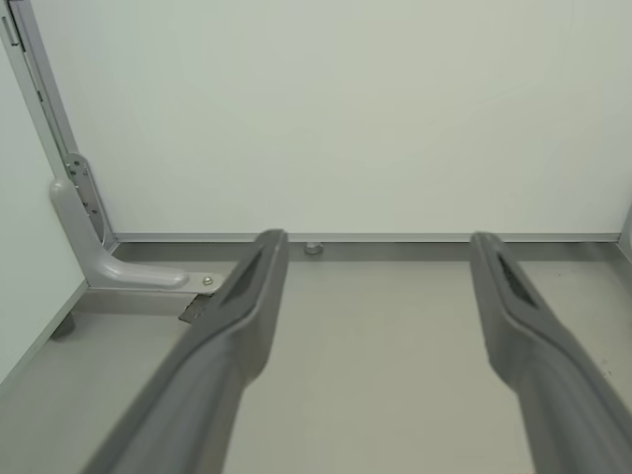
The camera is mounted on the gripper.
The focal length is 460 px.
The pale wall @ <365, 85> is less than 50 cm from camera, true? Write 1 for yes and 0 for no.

0

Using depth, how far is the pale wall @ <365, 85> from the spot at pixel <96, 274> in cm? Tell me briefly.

That's roughly 51.1 cm.

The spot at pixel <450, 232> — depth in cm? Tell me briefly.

82.0 cm from the camera.

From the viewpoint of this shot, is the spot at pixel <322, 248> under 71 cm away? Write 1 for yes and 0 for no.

0

